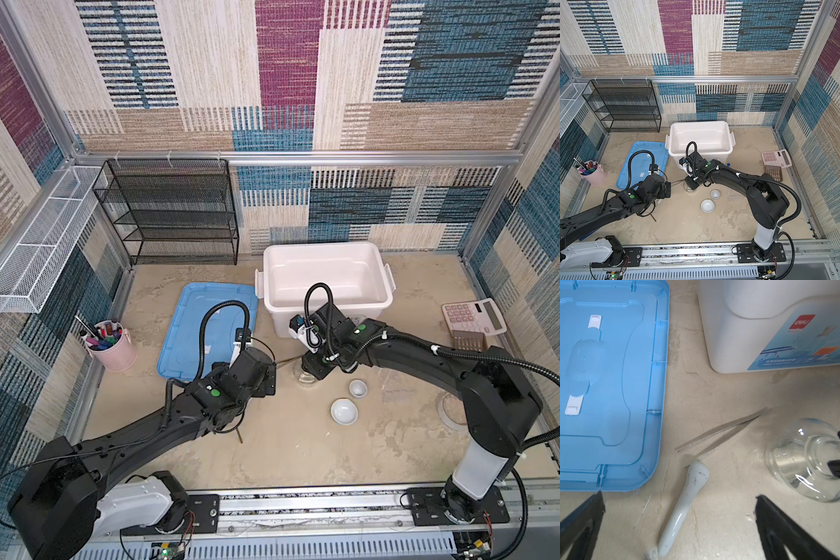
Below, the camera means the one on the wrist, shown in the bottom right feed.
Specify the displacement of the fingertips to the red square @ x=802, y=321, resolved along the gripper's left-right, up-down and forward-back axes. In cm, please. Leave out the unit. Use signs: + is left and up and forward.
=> -11.8, +9.5, +10.5
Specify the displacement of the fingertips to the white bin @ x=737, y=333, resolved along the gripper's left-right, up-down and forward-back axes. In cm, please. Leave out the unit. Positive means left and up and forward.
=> -6.1, +8.6, +11.3
